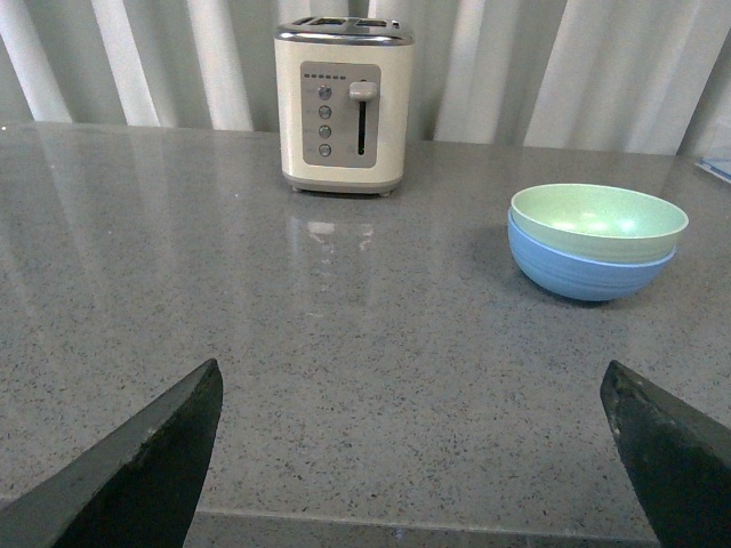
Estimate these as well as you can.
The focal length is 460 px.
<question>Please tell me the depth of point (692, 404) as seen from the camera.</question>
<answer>28.9 centimeters.</answer>
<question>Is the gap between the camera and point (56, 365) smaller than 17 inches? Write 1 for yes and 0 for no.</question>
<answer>1</answer>
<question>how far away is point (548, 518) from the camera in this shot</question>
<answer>22.1 centimeters.</answer>
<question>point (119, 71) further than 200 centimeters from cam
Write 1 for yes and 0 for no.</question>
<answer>0</answer>
